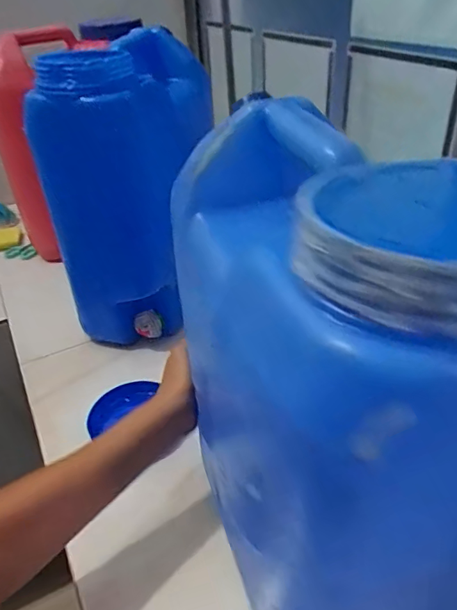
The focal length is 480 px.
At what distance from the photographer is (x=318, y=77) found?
2.959 ft

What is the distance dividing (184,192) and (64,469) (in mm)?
259

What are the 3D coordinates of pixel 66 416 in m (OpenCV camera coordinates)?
(-0.235, 0.161, 0.700)

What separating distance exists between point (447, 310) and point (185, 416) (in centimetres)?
35.5

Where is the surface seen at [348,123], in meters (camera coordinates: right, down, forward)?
(0.216, -0.326, 0.867)

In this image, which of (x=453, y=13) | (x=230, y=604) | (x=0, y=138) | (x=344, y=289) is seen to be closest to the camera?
(x=344, y=289)

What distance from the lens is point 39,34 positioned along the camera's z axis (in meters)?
0.821

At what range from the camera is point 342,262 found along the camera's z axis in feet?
0.621

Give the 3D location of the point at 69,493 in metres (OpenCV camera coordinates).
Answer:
(-0.135, 0.160, 0.411)

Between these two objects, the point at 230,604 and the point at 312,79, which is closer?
the point at 230,604

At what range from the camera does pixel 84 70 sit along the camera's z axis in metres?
0.534

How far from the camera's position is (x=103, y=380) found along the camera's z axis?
2.364 feet

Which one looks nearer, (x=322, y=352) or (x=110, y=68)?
(x=322, y=352)

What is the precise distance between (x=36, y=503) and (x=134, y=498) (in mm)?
215

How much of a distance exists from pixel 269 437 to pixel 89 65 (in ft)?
1.536

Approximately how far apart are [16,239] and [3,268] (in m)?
0.113

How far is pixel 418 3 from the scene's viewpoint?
724 mm

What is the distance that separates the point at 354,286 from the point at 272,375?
83 mm

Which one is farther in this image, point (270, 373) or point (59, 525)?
point (59, 525)

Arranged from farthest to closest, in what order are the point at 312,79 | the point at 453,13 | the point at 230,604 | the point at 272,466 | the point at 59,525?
the point at 312,79 > the point at 453,13 > the point at 230,604 > the point at 59,525 > the point at 272,466

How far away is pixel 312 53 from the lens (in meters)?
0.848

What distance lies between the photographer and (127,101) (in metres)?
0.584

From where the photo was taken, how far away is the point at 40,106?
0.593 metres
